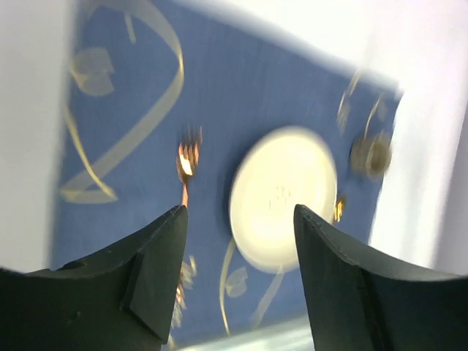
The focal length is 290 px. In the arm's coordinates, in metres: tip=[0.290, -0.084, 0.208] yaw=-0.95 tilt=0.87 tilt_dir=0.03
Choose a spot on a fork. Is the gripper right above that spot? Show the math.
Fork: at (186, 164)
Spot straight below the gripper: (141, 166)
Error right in the image ≈ 0.052 m
Error up in the image ≈ -0.003 m
Image right, in the arm's axes = (cos(yaw), sin(yaw)) = (cos(-0.95), sin(-0.95)) = (0.582, -0.813)
Image up, in the arm's axes = (-sin(yaw), cos(yaw)) = (0.813, 0.582)
Move = error right * image right + error up * image up = 0.052 * (0.582, -0.813) + (-0.003) * (0.813, 0.582) = (0.028, -0.044) m
Target = tip + move = (0.290, -0.084) + (0.028, -0.044) = (0.318, -0.128) m
Distance to move = sqrt(0.028^2 + (-0.044)^2) = 0.052 m
Lined up (within 0.02 m)? 0.052 >= 0.02, so no
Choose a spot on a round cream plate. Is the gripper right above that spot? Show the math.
Round cream plate: at (284, 196)
Spot straight below the gripper: (141, 166)
Error right in the image ≈ 0.203 m
Error up in the image ≈ -0.063 m
Image right, in the arm's axes = (cos(yaw), sin(yaw)) = (cos(-0.95), sin(-0.95)) = (0.582, -0.813)
Image up, in the arm's axes = (-sin(yaw), cos(yaw)) = (0.813, 0.582)
Move = error right * image right + error up * image up = 0.203 * (0.582, -0.813) + (-0.063) * (0.813, 0.582) = (0.067, -0.202) m
Target = tip + move = (0.290, -0.084) + (0.067, -0.202) = (0.357, -0.286) m
Distance to move = sqrt(0.067^2 + (-0.202)^2) = 0.213 m
Lined up (within 0.02 m)? 0.213 >= 0.02, so no
